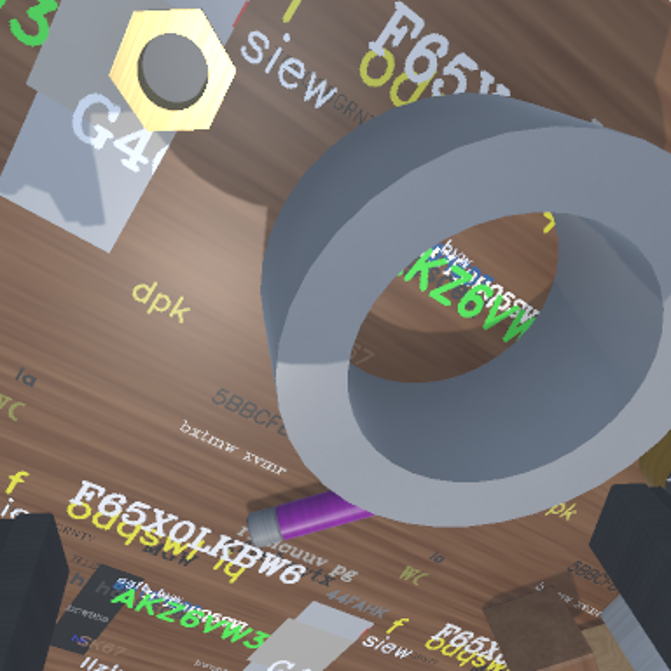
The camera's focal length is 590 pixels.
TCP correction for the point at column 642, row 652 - Right 154 millimetres / down 158 millimetres
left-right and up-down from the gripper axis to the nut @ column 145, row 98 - Left 37 millimetres / up 64 millimetres
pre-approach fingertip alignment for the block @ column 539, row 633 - Right 109 millimetres / down 148 millimetres
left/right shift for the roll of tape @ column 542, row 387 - Right 75 millimetres
